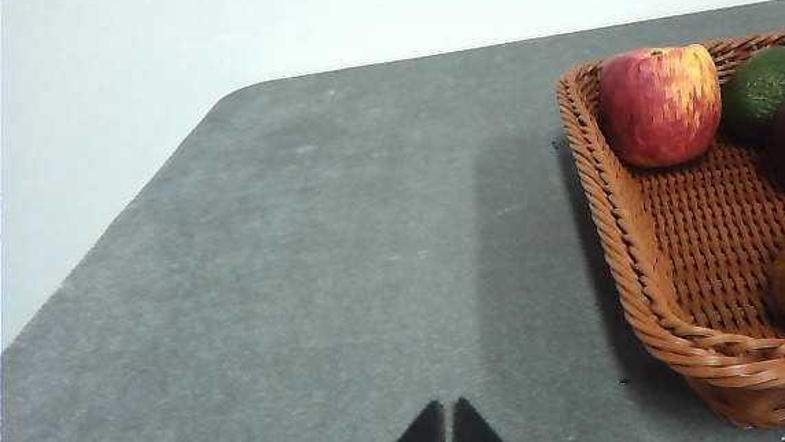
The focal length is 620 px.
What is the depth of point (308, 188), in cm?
47.3
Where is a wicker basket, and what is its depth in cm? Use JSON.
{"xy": [690, 232], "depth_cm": 33.2}
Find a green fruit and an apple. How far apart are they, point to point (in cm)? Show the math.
Green fruit: at (776, 74), depth ≈ 36.5 cm
Apple: at (660, 106), depth ≈ 35.3 cm
Difference in the image plane ≈ 7.4 cm
Depth difference = 36.5 - 35.3 = 1.2 cm
Distance = √(difference in the image plane² + depth difference²) = √(7.4² + 1.2²) = 7.5 cm
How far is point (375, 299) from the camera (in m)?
0.35
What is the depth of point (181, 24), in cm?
68.7
